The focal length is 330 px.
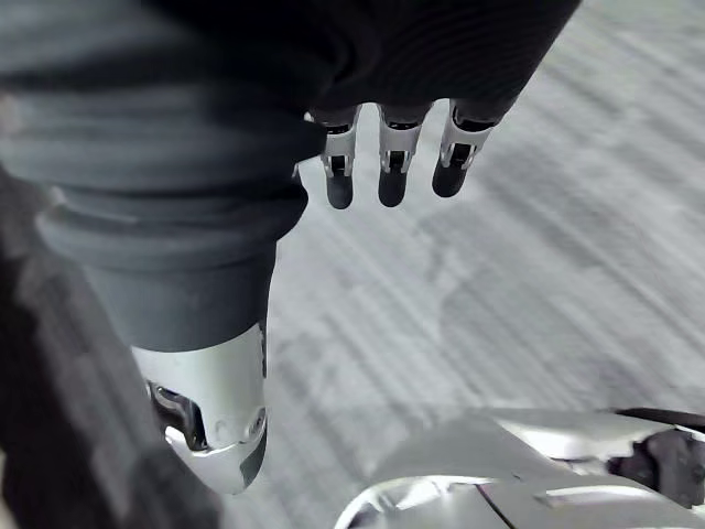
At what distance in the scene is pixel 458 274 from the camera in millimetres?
560

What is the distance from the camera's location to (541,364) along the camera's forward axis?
495 millimetres

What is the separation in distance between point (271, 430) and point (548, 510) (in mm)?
498

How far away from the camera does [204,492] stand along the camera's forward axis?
567mm

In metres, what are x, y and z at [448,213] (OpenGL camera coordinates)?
(0.186, 0.113, -0.594)

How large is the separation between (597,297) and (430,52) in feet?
1.886

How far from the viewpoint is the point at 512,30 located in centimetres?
6.2

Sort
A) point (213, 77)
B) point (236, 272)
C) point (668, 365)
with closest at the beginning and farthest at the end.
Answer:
point (213, 77) → point (236, 272) → point (668, 365)

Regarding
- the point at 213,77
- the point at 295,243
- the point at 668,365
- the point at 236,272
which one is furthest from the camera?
the point at 295,243

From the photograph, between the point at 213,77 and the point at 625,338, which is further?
the point at 625,338

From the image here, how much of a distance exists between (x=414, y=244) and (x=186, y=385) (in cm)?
55.0

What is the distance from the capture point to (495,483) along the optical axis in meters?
0.180

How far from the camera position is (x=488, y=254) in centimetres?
55.7

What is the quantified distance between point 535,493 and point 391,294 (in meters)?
0.422

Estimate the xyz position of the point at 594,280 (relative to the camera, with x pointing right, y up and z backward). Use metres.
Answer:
(0.381, -0.006, -0.509)

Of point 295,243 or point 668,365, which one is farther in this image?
point 295,243

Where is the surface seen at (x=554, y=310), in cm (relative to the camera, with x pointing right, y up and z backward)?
(32.1, -5.1, -51.0)

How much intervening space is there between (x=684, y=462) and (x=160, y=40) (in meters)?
0.502

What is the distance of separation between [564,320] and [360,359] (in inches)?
12.56

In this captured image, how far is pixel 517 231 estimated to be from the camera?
1.823ft

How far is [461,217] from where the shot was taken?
0.586 meters

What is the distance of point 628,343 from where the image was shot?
476 millimetres
